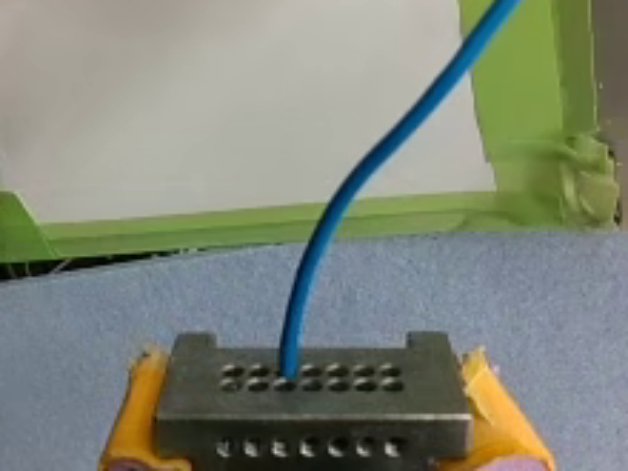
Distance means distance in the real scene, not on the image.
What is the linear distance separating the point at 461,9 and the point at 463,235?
133 millimetres

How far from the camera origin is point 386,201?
1.297ft

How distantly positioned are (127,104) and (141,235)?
0.282 ft

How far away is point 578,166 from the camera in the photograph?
348 mm

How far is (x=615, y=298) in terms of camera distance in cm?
42.7

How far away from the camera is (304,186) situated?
1.308ft

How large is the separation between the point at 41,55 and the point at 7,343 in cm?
18.6

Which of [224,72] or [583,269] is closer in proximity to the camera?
[224,72]

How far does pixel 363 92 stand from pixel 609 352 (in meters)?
0.200

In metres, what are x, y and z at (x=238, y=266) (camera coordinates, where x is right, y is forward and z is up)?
(-0.039, 0.443, -0.016)

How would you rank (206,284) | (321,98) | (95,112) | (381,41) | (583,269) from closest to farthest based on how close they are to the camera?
(381,41)
(321,98)
(95,112)
(583,269)
(206,284)

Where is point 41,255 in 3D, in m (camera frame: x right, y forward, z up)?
(-0.151, 0.473, -0.011)

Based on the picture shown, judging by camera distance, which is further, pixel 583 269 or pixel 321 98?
pixel 583 269

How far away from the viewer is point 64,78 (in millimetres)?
385

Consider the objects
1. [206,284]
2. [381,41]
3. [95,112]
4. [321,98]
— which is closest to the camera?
[381,41]

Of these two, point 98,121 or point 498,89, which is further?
point 98,121

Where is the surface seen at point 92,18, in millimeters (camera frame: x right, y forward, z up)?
(-91, 356, 89)

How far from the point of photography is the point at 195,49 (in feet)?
1.159

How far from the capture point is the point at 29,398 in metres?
0.505

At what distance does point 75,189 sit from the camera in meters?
0.433

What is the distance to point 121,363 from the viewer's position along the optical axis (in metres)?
0.484

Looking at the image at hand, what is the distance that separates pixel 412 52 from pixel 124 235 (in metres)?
0.194

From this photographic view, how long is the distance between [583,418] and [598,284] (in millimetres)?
88
